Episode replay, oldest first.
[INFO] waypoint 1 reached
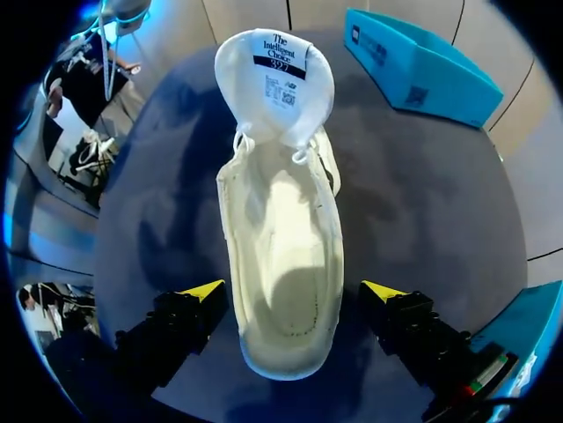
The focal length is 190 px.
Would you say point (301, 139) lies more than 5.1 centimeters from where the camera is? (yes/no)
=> yes
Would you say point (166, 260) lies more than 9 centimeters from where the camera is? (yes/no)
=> yes
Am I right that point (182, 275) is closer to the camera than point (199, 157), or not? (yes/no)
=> yes
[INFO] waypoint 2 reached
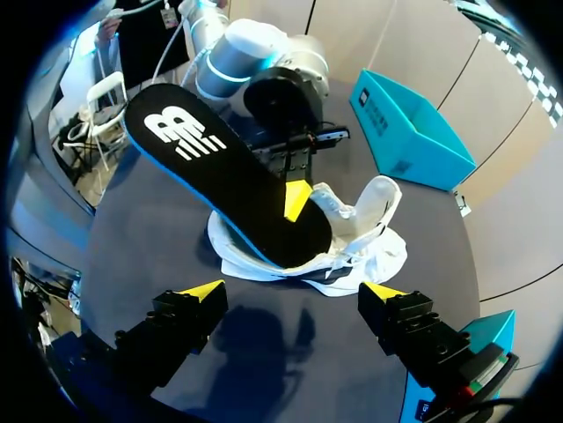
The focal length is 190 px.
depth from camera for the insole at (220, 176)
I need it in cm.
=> 11.6
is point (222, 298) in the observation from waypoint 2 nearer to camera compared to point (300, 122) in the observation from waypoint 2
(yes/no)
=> yes
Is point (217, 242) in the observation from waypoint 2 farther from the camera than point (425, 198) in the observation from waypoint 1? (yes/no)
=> no
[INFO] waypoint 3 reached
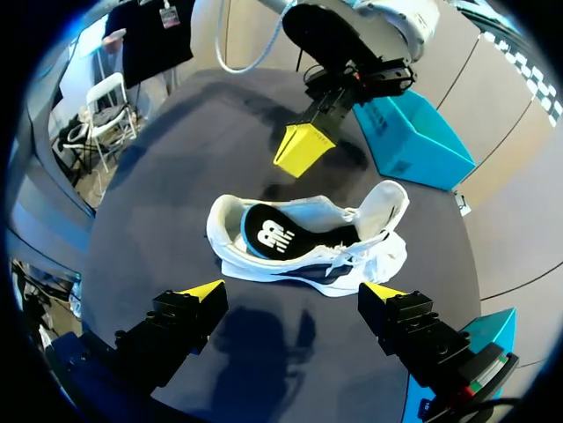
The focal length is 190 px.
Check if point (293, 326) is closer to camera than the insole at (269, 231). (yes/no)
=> no
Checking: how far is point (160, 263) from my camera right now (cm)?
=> 22.8
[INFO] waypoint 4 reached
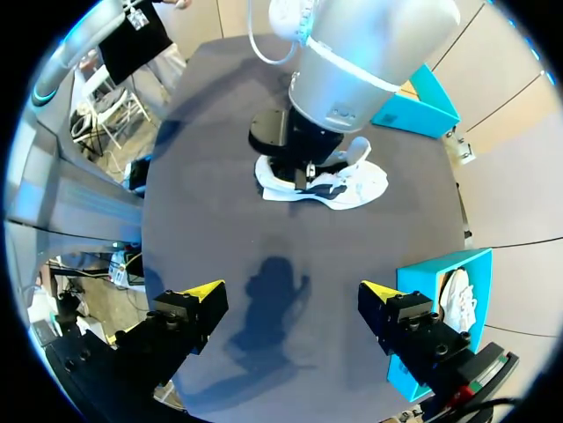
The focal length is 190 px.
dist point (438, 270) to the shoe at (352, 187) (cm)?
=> 25.3
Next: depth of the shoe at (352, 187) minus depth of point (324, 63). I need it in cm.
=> 25.1
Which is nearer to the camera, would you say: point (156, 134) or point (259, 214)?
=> point (259, 214)
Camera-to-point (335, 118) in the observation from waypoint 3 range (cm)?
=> 11.1
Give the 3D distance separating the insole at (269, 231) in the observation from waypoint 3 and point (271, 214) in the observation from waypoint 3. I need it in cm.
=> 2.0
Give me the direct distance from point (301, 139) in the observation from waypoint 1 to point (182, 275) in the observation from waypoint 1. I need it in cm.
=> 21.0
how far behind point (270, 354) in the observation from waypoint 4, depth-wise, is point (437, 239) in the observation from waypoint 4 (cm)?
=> 7.8
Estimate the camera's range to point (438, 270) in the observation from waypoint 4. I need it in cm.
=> 27.7
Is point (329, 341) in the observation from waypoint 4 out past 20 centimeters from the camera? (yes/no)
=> yes
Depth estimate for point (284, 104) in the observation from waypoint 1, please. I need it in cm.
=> 11.3
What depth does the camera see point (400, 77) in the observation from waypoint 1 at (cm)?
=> 20.4
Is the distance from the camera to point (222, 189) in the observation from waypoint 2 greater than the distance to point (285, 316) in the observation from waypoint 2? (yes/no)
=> no
